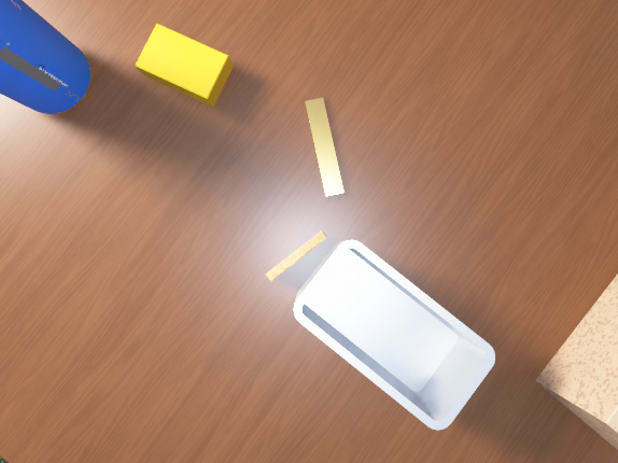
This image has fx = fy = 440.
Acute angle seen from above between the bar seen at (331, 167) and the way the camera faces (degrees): 9
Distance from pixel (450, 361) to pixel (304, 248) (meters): 0.145
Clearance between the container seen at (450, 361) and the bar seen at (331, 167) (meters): 0.039
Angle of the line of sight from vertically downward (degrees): 2
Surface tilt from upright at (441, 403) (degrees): 0
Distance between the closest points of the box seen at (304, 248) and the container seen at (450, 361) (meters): 0.009
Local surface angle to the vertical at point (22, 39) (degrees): 0
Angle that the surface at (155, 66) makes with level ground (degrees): 1
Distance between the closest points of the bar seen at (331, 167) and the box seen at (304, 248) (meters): 0.029
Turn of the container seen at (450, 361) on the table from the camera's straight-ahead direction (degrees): 49
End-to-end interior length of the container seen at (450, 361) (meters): 0.121
